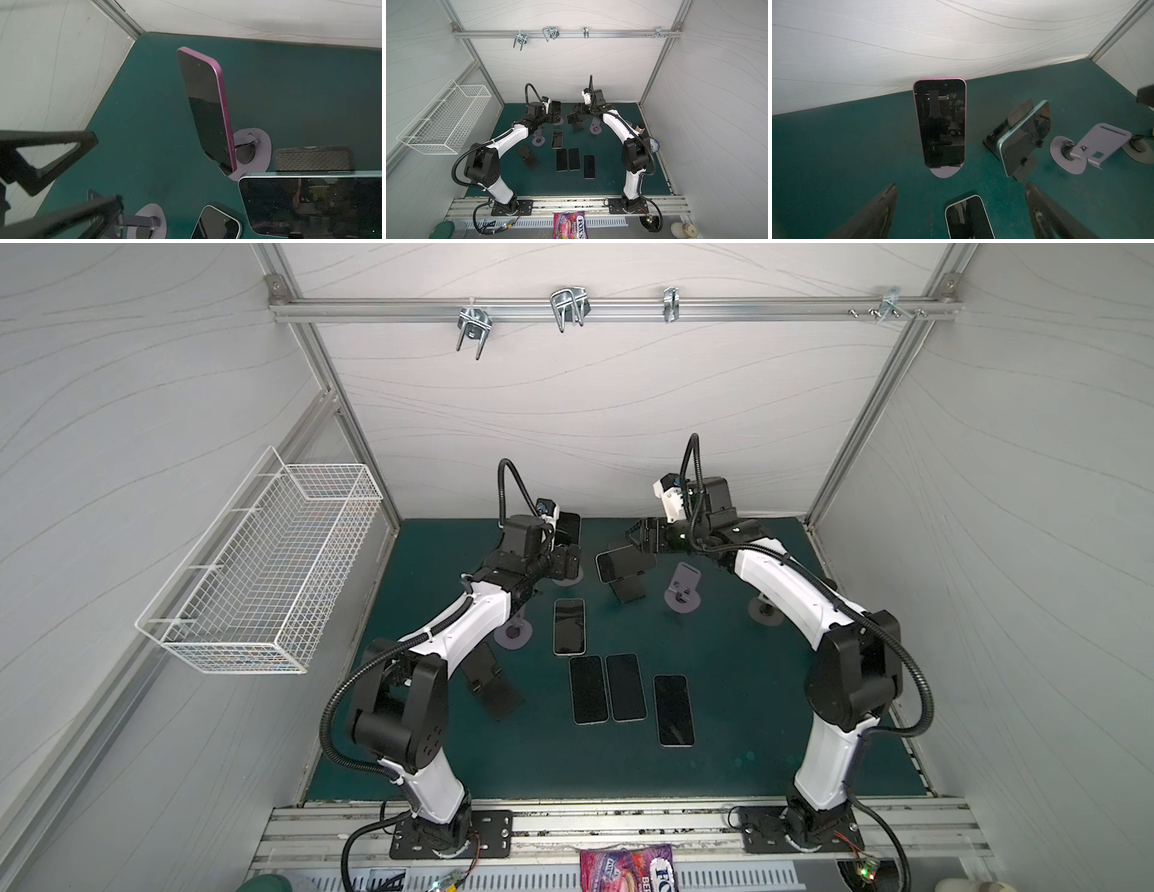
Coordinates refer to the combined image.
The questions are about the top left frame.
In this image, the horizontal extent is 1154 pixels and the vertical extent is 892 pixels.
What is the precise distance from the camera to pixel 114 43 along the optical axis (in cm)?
73.4

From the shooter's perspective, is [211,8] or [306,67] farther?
[211,8]

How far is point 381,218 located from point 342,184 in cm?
4.2

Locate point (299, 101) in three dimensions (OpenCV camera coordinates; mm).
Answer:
(170, -27, 352)

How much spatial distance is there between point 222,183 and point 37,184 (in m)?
0.225

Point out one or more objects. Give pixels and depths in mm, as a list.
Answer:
- blue phone (325, 208): 191 mm

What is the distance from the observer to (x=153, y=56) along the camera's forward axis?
0.655 metres

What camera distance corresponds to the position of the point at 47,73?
2.146ft

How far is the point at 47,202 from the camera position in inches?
25.40

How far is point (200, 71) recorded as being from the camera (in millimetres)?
253

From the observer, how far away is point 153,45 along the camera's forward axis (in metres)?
0.677

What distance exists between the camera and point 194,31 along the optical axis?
59.4 centimetres

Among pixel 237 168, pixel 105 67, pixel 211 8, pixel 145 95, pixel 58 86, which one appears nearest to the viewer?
pixel 237 168

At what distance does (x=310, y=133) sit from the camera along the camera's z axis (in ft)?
1.044

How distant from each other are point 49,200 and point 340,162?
66.1 cm

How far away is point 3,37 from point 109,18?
22.5 centimetres

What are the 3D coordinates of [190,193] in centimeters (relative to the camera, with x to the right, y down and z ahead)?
(0.4, 11.6, 40.3)

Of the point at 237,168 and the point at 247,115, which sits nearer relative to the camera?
the point at 237,168
